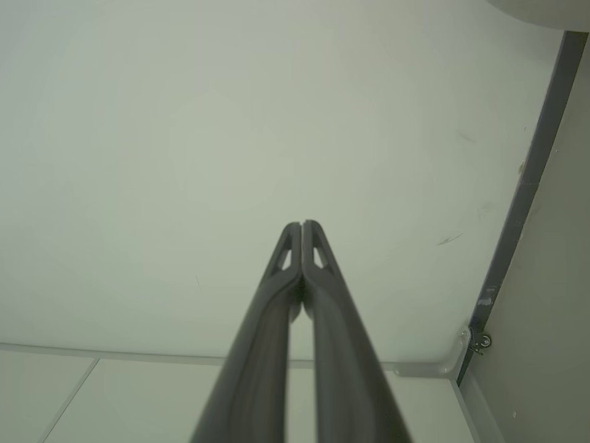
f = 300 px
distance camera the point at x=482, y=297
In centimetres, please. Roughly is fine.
89 centimeters
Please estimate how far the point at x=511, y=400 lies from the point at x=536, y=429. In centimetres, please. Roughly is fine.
10 centimeters
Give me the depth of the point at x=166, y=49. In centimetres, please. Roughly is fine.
61 centimeters
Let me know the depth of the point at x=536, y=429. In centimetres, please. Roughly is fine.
69 centimeters
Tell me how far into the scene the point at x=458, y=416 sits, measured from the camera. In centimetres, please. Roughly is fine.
87 centimeters
